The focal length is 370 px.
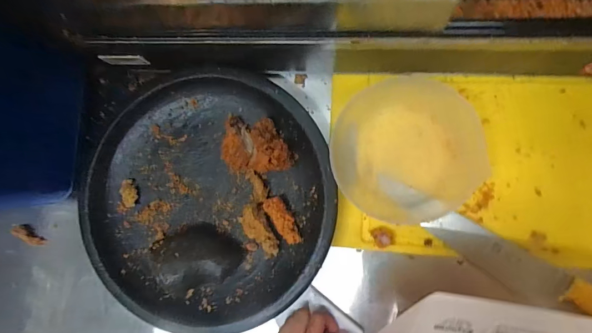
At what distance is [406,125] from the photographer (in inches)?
18.55

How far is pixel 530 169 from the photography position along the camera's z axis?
0.452 metres

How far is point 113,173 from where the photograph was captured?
0.517 meters

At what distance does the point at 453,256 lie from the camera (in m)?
0.464

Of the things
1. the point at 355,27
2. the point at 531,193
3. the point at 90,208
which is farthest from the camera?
the point at 90,208

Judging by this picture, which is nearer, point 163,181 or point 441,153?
point 441,153

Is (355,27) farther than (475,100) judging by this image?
No

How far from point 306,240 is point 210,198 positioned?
14.8 cm

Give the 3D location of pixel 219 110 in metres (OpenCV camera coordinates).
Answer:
(-0.108, -0.079, 0.511)

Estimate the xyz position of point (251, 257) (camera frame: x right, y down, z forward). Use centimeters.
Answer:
(-5.9, 12.2, 48.8)

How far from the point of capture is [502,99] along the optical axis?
0.462 meters

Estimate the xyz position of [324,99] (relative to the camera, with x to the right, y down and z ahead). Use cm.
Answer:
(4.0, -9.7, 52.4)

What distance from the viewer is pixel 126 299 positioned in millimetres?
498

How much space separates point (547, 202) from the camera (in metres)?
0.447

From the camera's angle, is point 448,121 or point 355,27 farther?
point 448,121

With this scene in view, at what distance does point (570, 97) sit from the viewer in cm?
44.5

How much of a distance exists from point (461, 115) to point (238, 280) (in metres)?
0.356

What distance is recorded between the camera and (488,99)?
1.524 feet

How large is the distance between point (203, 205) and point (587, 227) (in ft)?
1.591

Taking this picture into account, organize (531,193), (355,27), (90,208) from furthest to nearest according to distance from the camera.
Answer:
(90,208) → (531,193) → (355,27)

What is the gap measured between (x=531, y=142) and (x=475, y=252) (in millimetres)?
152

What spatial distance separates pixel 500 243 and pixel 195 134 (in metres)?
0.424

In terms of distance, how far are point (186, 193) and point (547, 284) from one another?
1.558 ft
